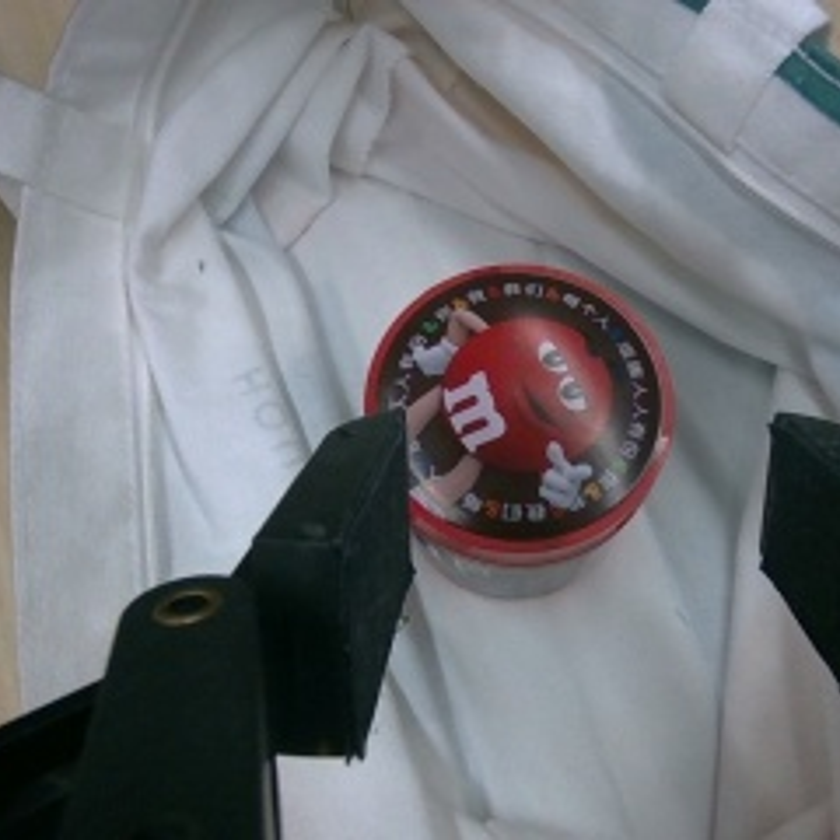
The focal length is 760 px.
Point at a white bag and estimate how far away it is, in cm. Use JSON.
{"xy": [274, 159], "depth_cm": 24.5}
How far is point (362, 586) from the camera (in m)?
0.076
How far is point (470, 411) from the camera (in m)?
0.154
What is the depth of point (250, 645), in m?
0.061
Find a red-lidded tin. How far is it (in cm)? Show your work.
Position in the image: (516, 362)
Endpoints: (469, 275), (583, 550)
Size in pixels = sqrt((583 - 469)^2 + (550 - 275)^2) = 298 px
Actual size ≈ 6.4 cm
Depth = focal length * actual size / size in pixels = 760 * 6.4 / 298 = 16.3 cm
